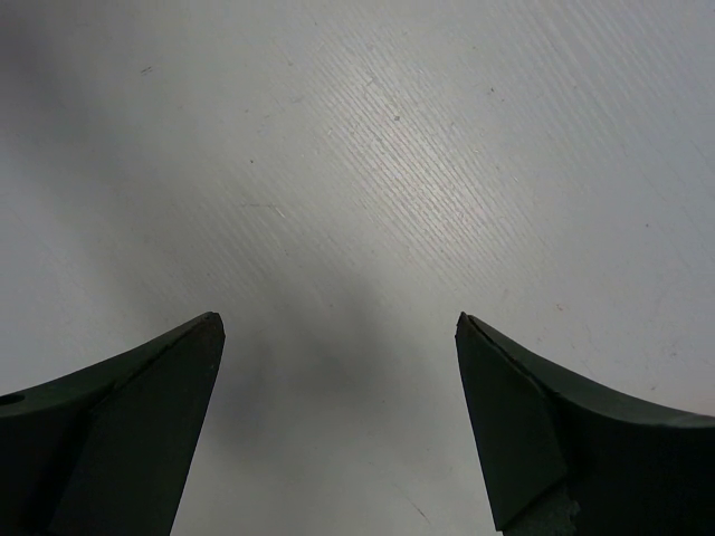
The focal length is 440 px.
[request] is the point at (153, 220) further away than 20 centimetres from cam
[reply] yes
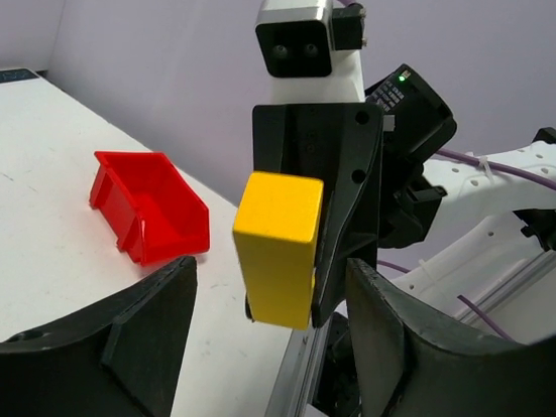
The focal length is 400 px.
[request] is the point at (96, 383) further away than 10 centimetres from cam
[reply] no
